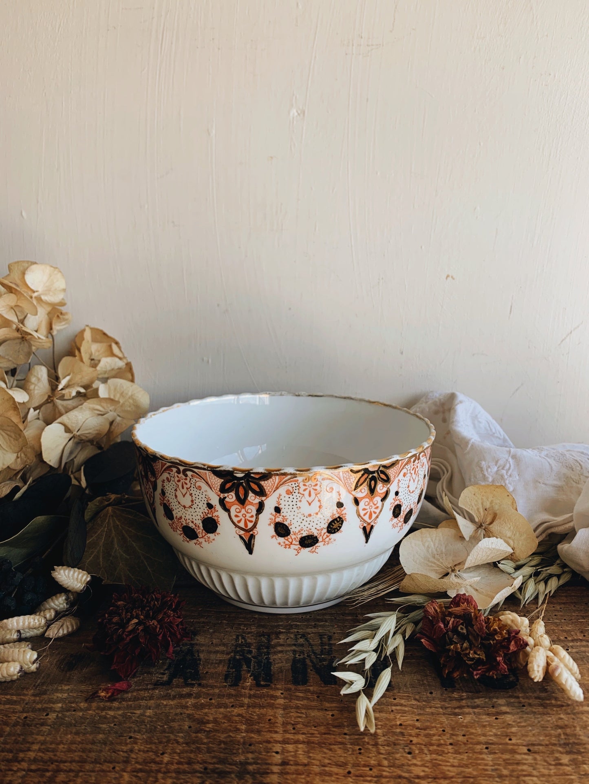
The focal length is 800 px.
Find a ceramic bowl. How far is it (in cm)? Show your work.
Location: (286, 498)
Edge pixels: (142, 491), (422, 491)
Size in pixels = 422 - 142 = 280 px
Real size ~ 15.3 cm
Depth = focal length * real size / size in pixels = 800 * 15.3 / 280 = 43.7 cm
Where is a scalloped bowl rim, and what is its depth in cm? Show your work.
Location: (279, 469)
Edge pixels: (131, 434), (435, 436)
Size in pixels = sqrt((435 - 131)**2 + (436 - 434)**2) = 304 px
Real size ~ 16.6 cm
Depth = focal length * real size / size in pixels = 800 * 16.6 / 304 = 43.7 cm
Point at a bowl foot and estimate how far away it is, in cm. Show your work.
Location: (283, 585)
Edge pixels: (193, 576), (379, 568)
Size in pixels = sqrt((379 - 193)**2 + (576 - 568)**2) = 186 px
Real size ~ 10.4 cm
Depth = focal length * real size / size in pixels = 800 * 10.4 / 186 = 44.7 cm
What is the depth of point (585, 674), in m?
0.406
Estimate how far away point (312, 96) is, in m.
0.536
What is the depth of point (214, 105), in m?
0.536
